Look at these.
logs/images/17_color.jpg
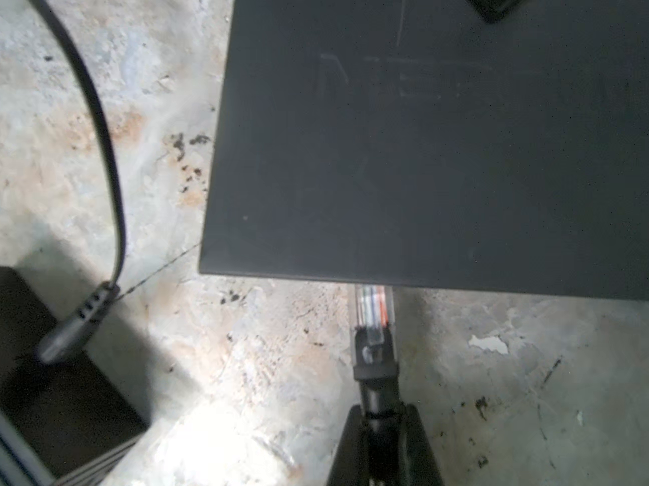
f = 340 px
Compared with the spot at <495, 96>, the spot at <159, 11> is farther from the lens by five centimetres.
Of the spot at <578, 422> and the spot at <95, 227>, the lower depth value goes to the spot at <578, 422>.
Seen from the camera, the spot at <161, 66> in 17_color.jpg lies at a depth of thirteen centimetres.
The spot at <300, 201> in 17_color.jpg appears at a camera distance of nine centimetres.
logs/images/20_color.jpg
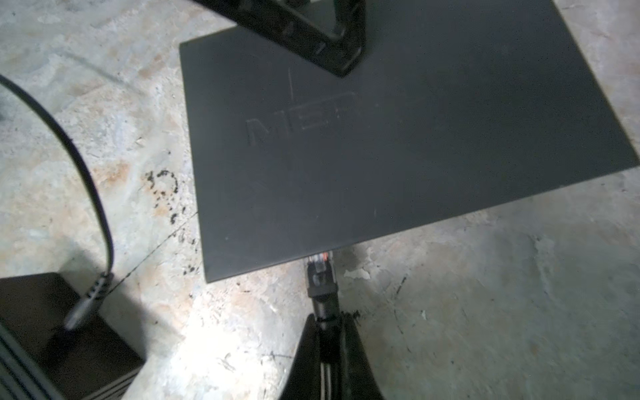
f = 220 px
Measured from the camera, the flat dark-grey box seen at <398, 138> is nine centimetres away.
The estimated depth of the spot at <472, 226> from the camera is ten centimetres.
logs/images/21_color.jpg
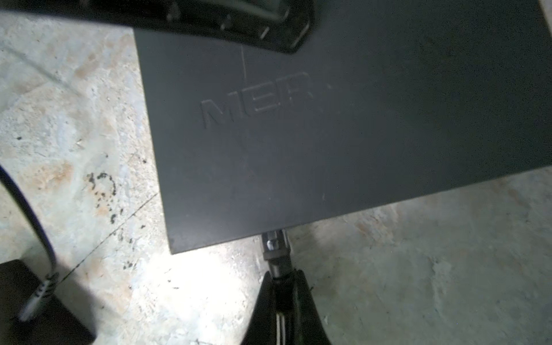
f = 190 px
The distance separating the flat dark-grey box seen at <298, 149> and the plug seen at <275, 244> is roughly four centimetres.
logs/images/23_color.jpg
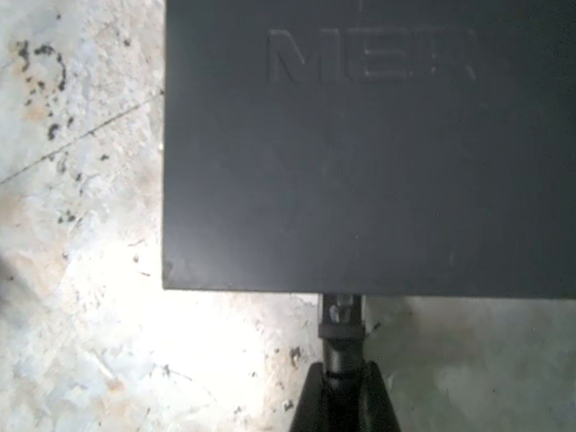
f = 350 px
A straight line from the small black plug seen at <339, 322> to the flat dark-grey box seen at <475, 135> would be five centimetres long.
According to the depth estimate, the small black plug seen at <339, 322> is nine centimetres from the camera.
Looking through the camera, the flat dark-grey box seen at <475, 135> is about seven centimetres away.
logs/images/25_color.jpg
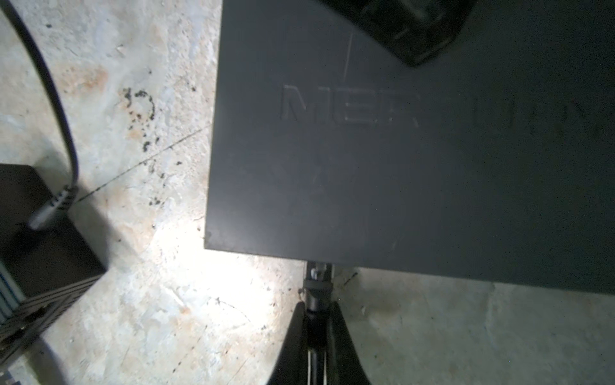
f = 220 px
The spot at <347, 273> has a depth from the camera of ten centimetres.
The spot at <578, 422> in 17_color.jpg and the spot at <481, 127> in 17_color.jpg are eight centimetres apart.
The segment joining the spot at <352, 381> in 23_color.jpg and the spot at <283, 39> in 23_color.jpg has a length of eight centimetres.
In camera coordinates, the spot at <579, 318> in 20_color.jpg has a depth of nine centimetres.
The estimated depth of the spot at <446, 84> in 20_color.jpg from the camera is ten centimetres.
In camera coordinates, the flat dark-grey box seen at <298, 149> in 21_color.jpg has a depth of eight centimetres.
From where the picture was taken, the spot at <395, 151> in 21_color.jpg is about eight centimetres away.
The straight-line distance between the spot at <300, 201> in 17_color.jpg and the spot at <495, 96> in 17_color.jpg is six centimetres.
